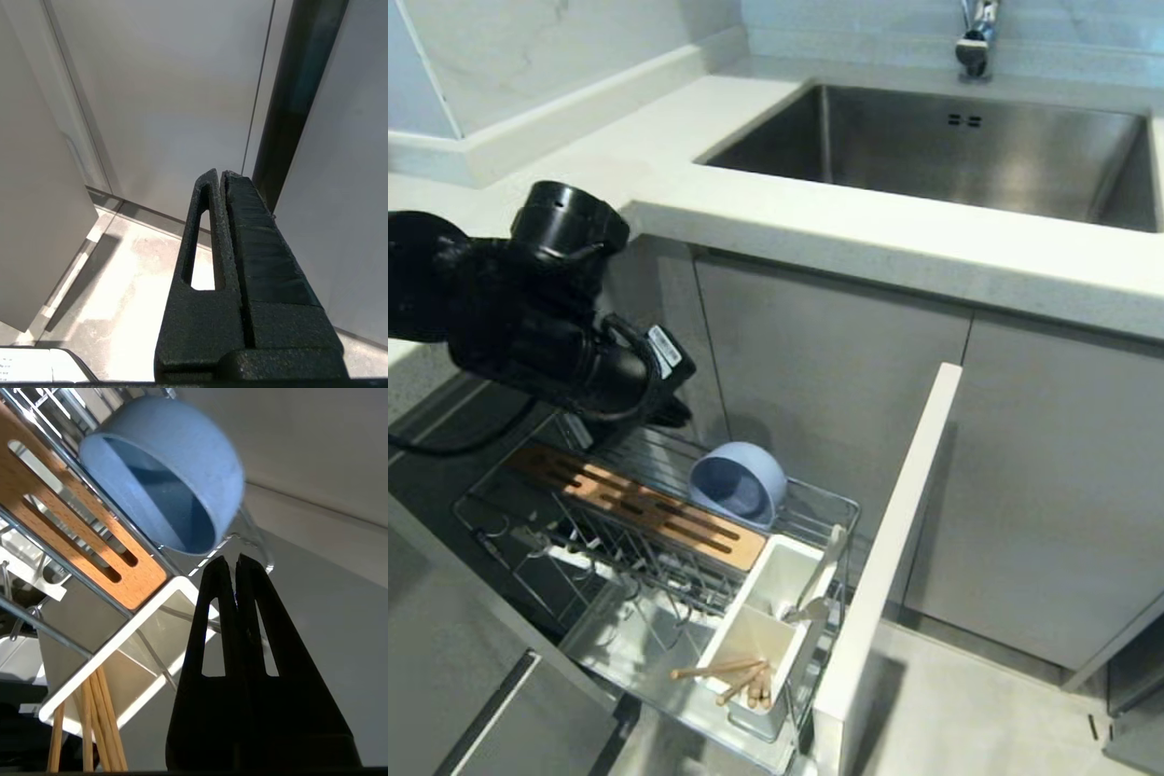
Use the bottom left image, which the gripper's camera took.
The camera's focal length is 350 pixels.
[request] When you look at this picture and think about how far things are from the camera, which would you say is nearer, point (112, 550) or point (166, 673)?
[reply] Point (112, 550).
[request] How far does the camera sit from point (34, 658)? (Unit: cm)
[reply] 63.6 centimetres.
[request] How far is point (115, 753) from me, looking through this camera? (Unit: cm)
[reply] 27.6 centimetres.
[request] Compute the depth of point (110, 476) in camera coordinates. (Unit: cm)
[reply] 24.8 centimetres.
